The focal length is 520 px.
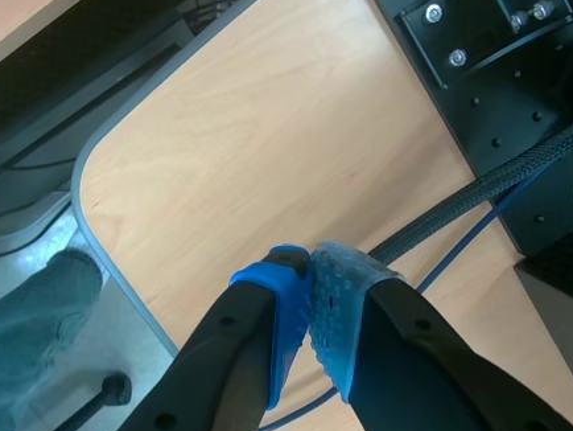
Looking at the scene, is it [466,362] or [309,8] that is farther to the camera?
[309,8]

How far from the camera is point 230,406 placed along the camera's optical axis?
79mm

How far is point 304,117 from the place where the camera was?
0.34m

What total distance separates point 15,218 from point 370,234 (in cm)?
87.9

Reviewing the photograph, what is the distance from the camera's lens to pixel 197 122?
1.110 feet

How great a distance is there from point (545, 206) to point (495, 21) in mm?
123

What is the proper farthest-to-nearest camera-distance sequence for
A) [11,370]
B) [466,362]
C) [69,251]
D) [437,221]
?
1. [69,251]
2. [11,370]
3. [437,221]
4. [466,362]

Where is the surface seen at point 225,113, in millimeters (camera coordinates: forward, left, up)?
(339, 40, 66)

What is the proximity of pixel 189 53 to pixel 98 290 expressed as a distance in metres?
0.79

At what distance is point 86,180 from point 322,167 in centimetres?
15.6

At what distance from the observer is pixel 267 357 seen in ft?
0.35

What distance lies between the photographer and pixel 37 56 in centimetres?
48.1

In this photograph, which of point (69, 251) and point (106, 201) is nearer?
point (106, 201)

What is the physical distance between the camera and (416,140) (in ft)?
1.14

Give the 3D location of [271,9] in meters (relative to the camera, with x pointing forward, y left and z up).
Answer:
(0.332, 0.010, 0.128)

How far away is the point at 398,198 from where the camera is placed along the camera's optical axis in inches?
13.88

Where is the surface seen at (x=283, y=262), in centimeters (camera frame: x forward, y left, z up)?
(12.2, 0.1, -1.1)

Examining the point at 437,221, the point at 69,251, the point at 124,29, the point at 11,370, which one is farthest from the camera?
the point at 69,251

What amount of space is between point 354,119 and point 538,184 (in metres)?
0.13

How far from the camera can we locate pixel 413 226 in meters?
0.33

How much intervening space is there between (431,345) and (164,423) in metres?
0.04

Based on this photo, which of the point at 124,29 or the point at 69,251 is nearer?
the point at 124,29

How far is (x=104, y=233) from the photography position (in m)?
0.34
